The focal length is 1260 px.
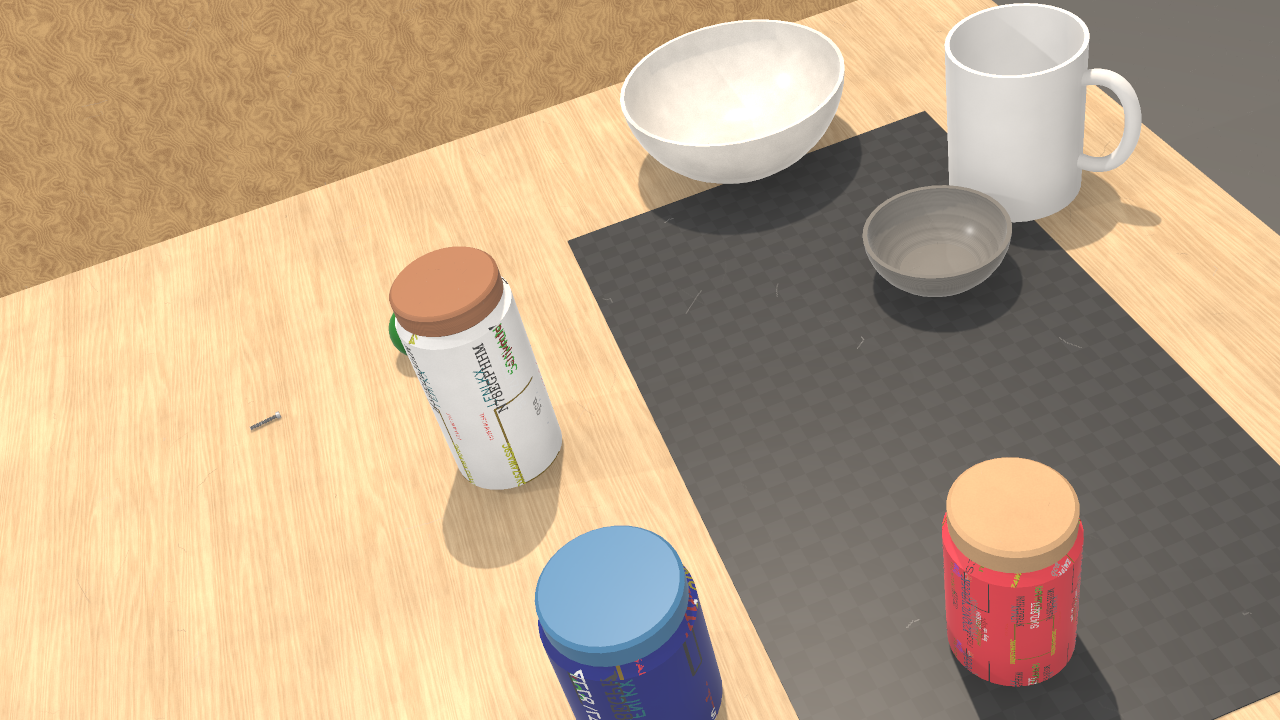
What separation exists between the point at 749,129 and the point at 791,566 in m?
0.41

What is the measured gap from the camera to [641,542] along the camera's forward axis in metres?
0.58

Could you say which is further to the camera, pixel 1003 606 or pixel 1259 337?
pixel 1259 337

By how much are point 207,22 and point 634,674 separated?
2.472 ft

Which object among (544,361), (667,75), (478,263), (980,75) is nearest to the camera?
(478,263)

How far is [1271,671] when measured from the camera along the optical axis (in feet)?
1.93

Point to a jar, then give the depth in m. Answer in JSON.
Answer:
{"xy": [476, 366], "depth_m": 0.688}

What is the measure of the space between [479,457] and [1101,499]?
34.8cm

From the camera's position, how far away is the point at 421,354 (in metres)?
0.69

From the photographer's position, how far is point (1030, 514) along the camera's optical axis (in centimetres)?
54.7

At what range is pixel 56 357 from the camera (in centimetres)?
95.1

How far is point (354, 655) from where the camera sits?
0.70m

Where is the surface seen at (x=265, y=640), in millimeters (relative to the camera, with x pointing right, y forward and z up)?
(-214, 718, -160)

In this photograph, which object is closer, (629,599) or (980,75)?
(629,599)

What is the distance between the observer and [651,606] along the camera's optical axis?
0.56 meters

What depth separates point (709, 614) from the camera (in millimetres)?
672

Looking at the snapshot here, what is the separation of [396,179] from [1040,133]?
512 mm

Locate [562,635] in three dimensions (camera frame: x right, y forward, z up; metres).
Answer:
(-0.034, 0.557, -0.122)
